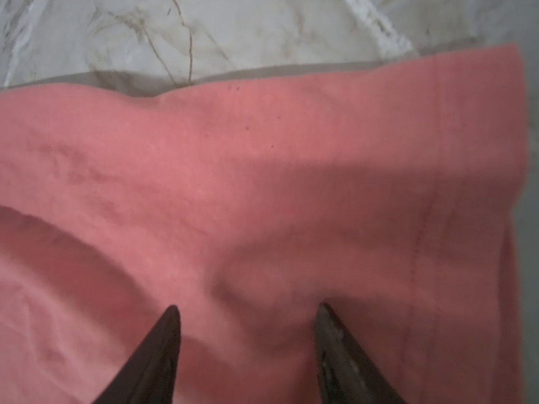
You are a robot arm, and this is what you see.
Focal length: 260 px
Would the tool's pointing direction hit within 4.6 centimeters of the cloth @ 204,182?
Yes.

How far ahead of the fingertips is the cloth @ 204,182, measured along the gripper's pointing direction?
4.6 centimeters.

